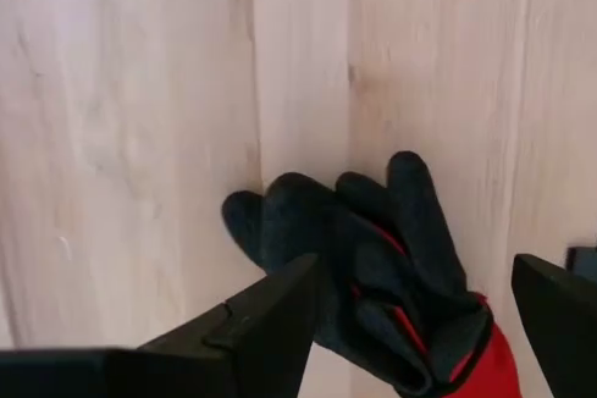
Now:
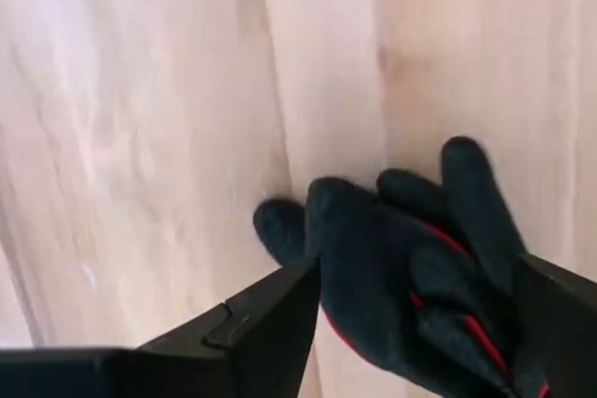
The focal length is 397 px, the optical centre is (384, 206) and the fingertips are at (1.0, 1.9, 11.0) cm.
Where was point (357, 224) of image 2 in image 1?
[309, 219]
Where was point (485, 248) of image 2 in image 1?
[418, 250]
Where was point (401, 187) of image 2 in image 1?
[353, 189]
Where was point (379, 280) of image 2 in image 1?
[325, 270]
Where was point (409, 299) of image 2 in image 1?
[349, 288]
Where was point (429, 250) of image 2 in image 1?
[371, 247]
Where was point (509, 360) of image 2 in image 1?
[428, 346]
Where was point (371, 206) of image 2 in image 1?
[324, 205]
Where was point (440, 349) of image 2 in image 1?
[371, 333]
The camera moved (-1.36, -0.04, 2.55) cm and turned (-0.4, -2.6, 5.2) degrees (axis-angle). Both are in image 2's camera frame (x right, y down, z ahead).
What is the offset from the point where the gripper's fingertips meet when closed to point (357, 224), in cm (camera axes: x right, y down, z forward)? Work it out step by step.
Match in image 1: (309, 219)
Lens distortion: small
With the camera's turn undone = (309, 219) rotated by (0.4, 2.6, -5.2) degrees = (329, 222)
Shift in x = 329 - 357 = -28 px
Pixels from centre = 329 - 384 = -55 px
Depth = (focal length × move right - pixels from centre × move ahead) / shift = (397 × (-1.36) - (-55) × 2.55) / (-28) = (-539.92 - (-140.25)) / (-28) = -399.67 / (-28) = 14.3 cm
Right of the camera = (x - centre x) × depth / focal length = (357 - 384) × 14.3 / 397 = -1.0 cm
Down from the camera = (y - centre y) × depth / focal length = (224 - 206) × 14.3 / 397 = 0.6 cm
Offset = (right, down, depth) - fingertips = (-1.0, 0.6, 14.3) - (1.0, 1.9, 11.0) = (-2.0, -1.3, 3.3) cm
Between the fingers? no
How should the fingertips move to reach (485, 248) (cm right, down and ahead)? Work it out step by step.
Match in image 1: (418, 250)
Lens distortion: small
With the camera's turn undone = (418, 250) rotated by (0.4, 2.6, -5.2) degrees = (440, 243)
Shift in x = 440 - 485 = -45 px
Pixels from centre = 440 - 384 = 56 px
Depth = (focal length × move right - pixels from centre × move ahead) / shift = (397 × (-1.36) - 56 × 2.55) / (-45) = (-539.92 - 142.8) / (-45) = -682.72 / (-45) = 15.2 cm
Right of the camera = (x - centre x) × depth / focal length = (485 - 384) × 15.2 / 397 = 3.9 cm
Down from the camera = (y - centre y) × depth / focal length = (248 - 206) × 15.2 / 397 = 1.6 cm
Offset = (right, down, depth) - fingertips = (3.9, 1.6, 15.2) - (1.0, 1.9, 11.0) = (2.9, -0.3, 4.2) cm
Between the fingers? no
